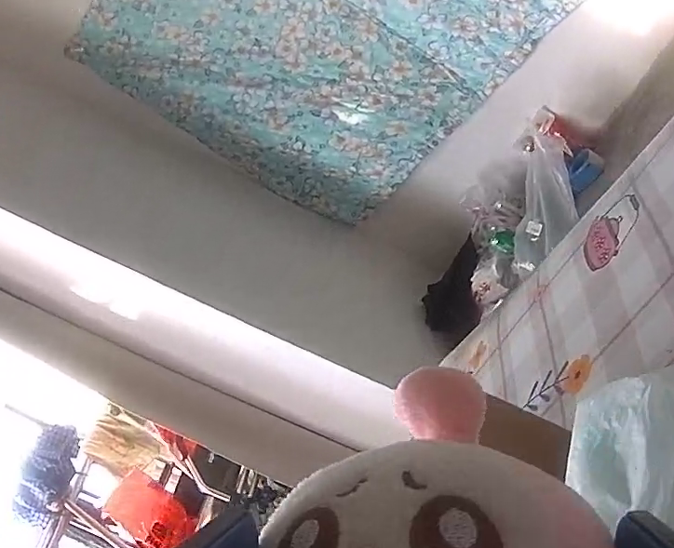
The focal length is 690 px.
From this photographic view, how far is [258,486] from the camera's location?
7.150 feet

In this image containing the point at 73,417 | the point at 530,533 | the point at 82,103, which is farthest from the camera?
the point at 73,417

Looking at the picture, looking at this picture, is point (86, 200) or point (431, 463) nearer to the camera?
point (431, 463)

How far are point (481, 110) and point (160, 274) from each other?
100.4cm

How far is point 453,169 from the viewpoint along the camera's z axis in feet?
6.813

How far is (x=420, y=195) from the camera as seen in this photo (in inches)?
84.75

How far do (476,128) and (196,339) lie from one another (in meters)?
0.995

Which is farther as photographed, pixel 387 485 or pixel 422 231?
pixel 422 231

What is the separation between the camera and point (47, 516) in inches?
100.08

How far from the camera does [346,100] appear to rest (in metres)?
2.008

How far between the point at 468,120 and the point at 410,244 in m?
0.476

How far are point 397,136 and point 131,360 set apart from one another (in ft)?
3.306

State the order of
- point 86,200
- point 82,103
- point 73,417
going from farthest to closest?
1. point 73,417
2. point 82,103
3. point 86,200

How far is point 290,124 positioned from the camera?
2.086m

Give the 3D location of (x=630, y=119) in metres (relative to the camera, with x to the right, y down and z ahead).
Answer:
(0.786, -0.443, 1.760)

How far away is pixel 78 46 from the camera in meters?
2.090

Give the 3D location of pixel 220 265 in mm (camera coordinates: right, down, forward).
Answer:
(-325, -27, 1923)

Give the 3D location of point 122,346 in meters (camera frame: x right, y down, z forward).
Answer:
(-0.630, 0.197, 1.964)

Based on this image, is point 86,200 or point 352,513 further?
point 86,200

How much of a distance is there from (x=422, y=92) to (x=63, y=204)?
104.9 centimetres

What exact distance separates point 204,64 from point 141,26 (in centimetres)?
24.2

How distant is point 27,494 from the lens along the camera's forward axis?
8.108 ft

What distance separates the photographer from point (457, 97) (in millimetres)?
1929
